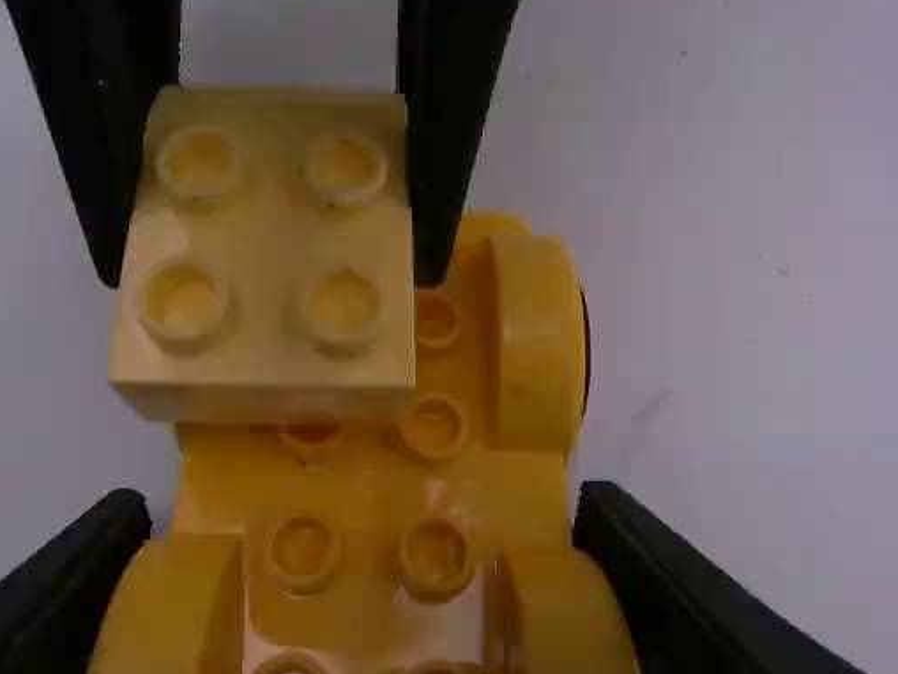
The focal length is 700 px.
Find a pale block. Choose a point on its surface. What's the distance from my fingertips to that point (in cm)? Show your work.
Where the fingertips would meet: at (369, 526), depth ≈ 9.5 cm
Pale block: at (267, 253), depth ≈ 7.7 cm
Forward = object depth - fingertip depth = 7.7 - 9.5 = -1.8 cm
Right of the fingertips ≈ -1.1 cm
Down from the fingertips ≈ -3.7 cm
Straight-line distance = √(forward² + right² + down²) = √((-1.8)² + (-1.1)² + (-3.7)²) = 4.3 cm
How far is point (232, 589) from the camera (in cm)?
7.7
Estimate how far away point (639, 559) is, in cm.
7.3
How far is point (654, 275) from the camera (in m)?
0.131
